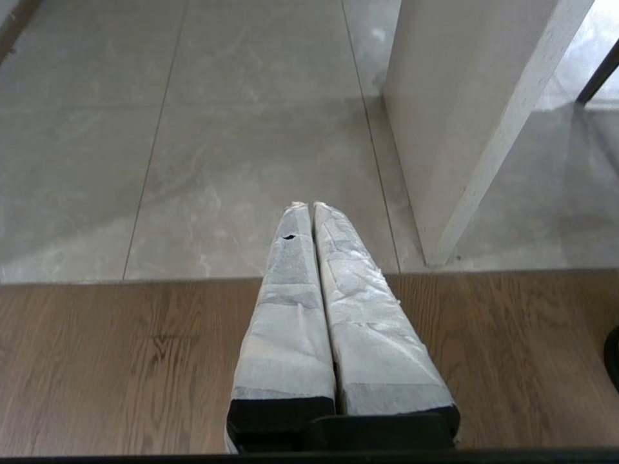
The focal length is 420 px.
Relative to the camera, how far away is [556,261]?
96.3 cm

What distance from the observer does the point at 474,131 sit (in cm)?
68.9

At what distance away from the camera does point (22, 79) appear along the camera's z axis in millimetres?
1318

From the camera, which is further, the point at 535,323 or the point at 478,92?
the point at 535,323

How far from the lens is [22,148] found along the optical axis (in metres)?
1.123

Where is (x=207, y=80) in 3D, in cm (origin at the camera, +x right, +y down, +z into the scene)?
(-33.0, -48.7, 133.3)

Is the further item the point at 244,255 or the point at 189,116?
the point at 189,116

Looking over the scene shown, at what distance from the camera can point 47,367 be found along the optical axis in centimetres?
76.6

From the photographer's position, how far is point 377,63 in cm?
140.4

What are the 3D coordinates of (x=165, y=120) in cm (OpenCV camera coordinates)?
(-42.7, -33.0, 121.1)

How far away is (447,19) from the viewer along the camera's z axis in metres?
0.777

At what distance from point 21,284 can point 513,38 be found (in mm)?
1015

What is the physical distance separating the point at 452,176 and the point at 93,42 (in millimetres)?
1370

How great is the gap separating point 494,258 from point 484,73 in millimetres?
454

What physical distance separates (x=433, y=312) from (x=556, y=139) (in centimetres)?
67.6

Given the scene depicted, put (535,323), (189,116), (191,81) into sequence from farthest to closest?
(191,81) > (189,116) > (535,323)

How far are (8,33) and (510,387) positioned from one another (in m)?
1.864

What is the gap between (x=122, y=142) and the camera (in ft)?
3.770

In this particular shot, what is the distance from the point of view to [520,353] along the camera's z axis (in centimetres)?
83.7

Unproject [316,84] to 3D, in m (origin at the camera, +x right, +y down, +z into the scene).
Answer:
(0.018, -0.462, 1.330)

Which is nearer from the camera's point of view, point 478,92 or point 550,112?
point 478,92

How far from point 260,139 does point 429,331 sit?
2.208 ft

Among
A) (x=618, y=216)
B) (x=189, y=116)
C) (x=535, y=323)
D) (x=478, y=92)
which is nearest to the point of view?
(x=478, y=92)
